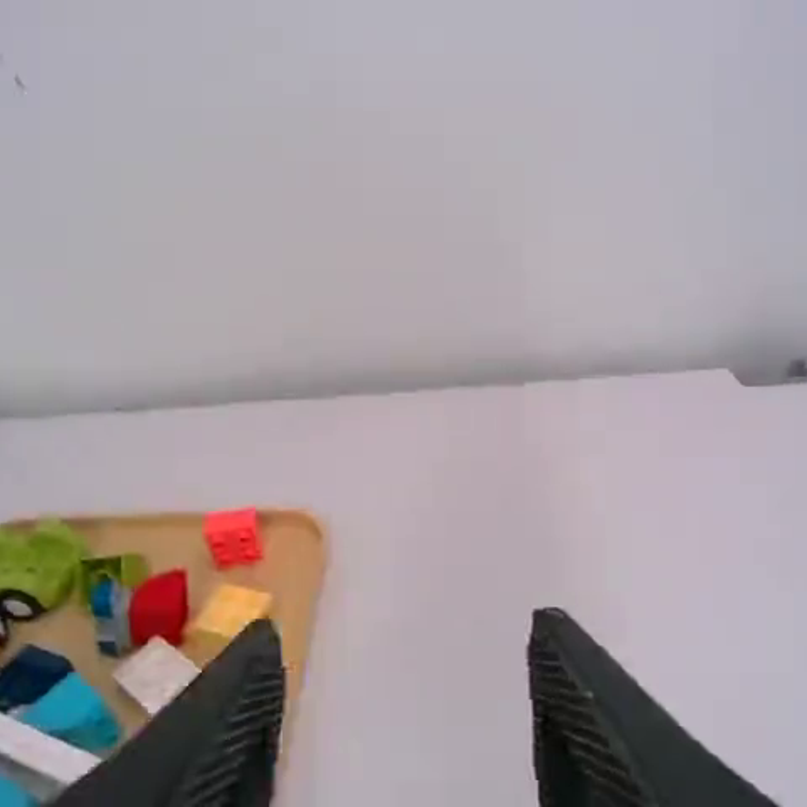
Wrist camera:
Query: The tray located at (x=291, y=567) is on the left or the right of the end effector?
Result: Left, no doubt.
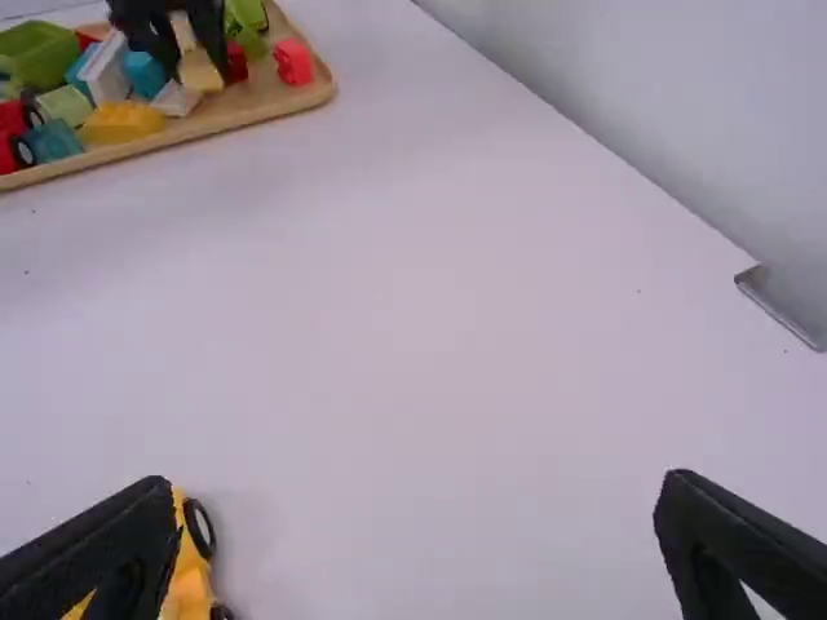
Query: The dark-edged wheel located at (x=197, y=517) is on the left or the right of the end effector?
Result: Left, no doubt.
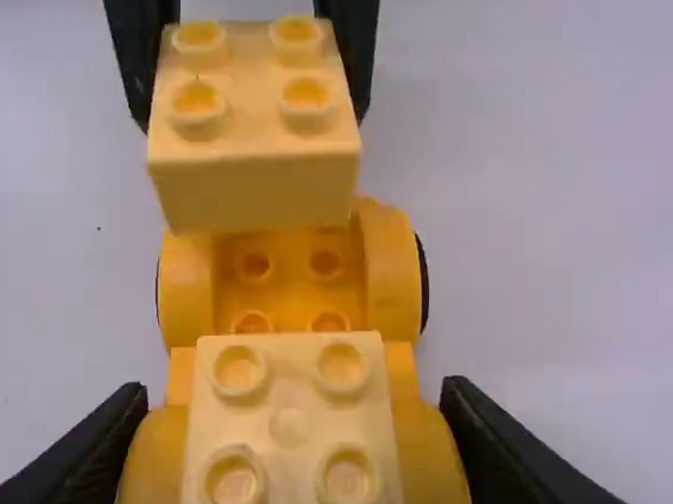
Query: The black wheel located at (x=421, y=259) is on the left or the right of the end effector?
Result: Right, no doubt.
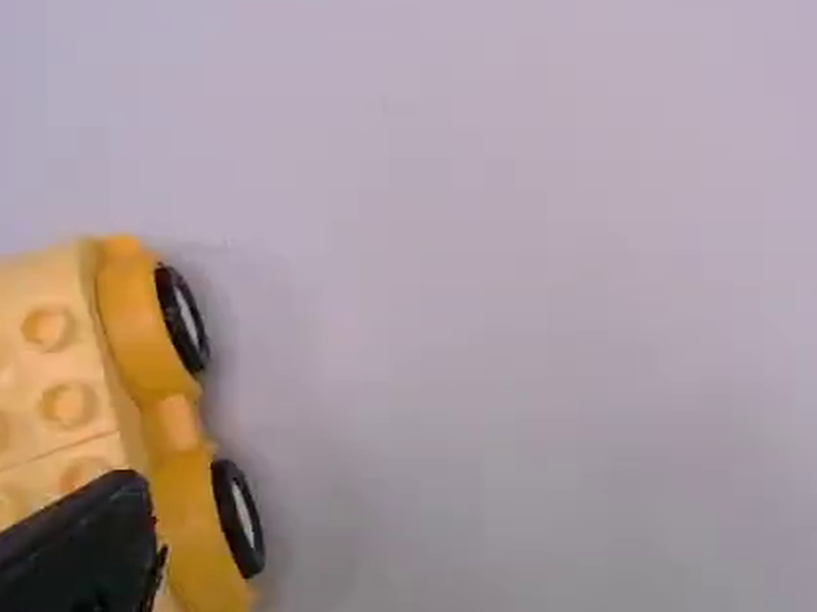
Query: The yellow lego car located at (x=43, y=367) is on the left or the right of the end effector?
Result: Left, no doubt.
